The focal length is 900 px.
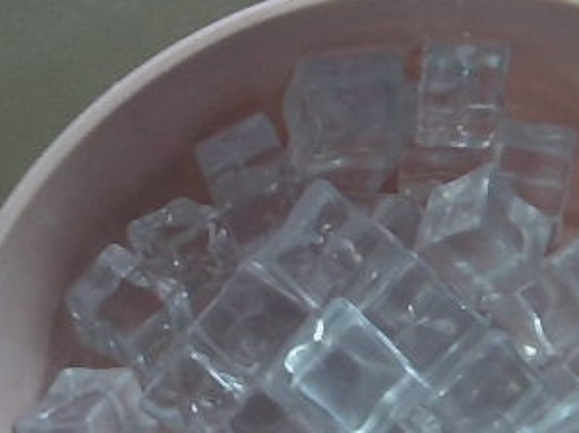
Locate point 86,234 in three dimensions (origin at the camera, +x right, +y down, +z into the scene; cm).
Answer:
(-4.7, 0.4, 20.5)

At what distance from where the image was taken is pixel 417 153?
211mm

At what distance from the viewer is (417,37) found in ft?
0.640

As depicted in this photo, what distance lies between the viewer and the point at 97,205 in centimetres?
19.9

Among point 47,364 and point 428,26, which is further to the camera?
point 47,364

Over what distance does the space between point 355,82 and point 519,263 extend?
0.057m

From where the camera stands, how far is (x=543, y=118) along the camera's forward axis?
0.218 metres

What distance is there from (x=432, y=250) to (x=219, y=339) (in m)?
0.054

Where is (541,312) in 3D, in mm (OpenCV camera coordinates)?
(59, 23, 212)

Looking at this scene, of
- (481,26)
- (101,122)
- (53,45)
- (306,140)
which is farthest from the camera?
(53,45)

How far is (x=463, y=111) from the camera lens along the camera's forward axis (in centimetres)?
20.5

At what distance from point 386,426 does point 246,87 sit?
7.9 centimetres

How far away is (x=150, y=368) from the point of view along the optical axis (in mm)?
211

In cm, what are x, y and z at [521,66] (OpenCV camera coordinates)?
(5.1, -3.3, 20.1)

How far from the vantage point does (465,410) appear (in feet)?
0.670

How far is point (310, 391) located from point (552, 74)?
3.46 inches

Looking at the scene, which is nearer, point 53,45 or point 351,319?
point 351,319

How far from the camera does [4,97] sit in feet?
0.863

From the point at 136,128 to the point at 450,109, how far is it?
7.1 cm

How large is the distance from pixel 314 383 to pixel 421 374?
0.028 meters

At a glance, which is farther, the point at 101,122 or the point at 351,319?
the point at 351,319

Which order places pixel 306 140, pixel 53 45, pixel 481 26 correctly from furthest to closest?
1. pixel 53 45
2. pixel 306 140
3. pixel 481 26

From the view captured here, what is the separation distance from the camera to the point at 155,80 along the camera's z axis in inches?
6.57
